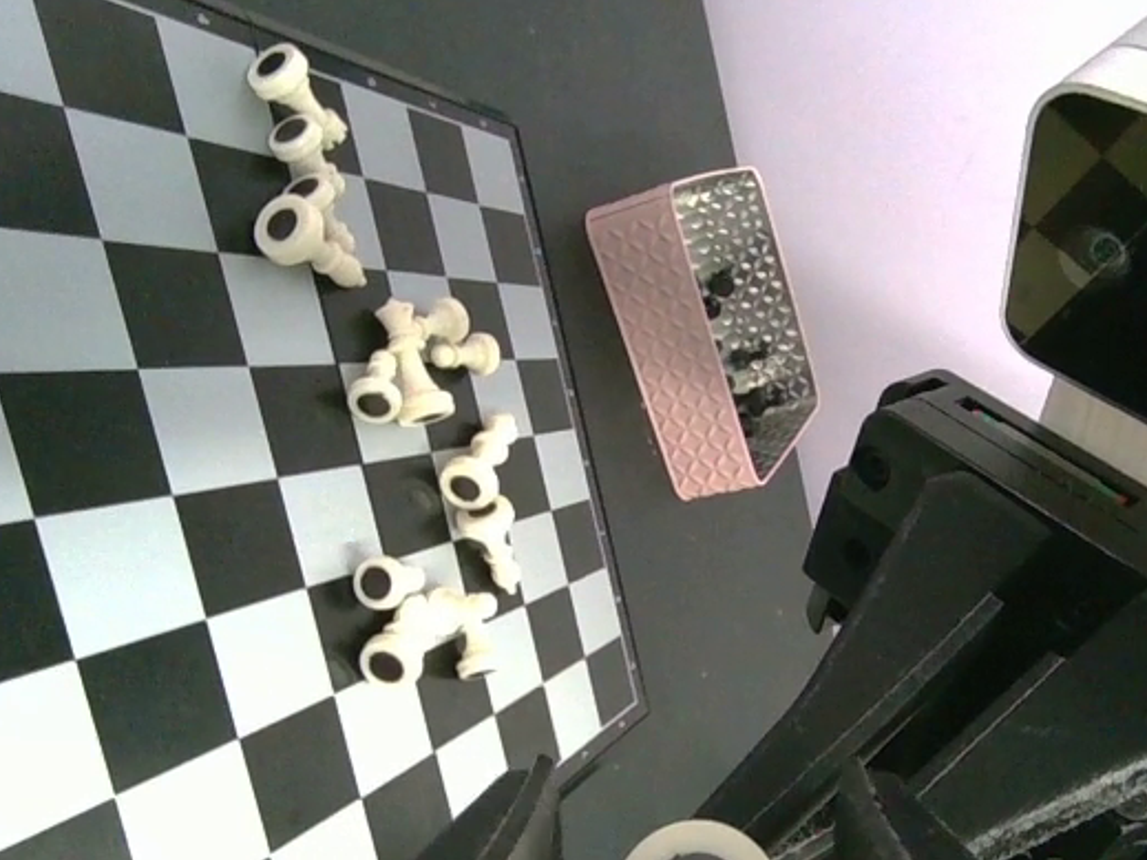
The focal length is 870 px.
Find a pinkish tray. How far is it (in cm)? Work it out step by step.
Location: (659, 306)
Endpoints: (667, 184), (758, 485)
Span in pixels = √((758 − 667)² + (485 − 184)²) = 314 px
Physical span ≈ 16.5 cm
Depth = focal length × physical span / span in pixels = 870 × 16.5 / 314 = 45.7 cm
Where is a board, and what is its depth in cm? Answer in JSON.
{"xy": [202, 788], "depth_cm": 20.7}
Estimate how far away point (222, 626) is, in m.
0.218
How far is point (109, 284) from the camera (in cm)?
20.4
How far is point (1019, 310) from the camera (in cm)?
11.4
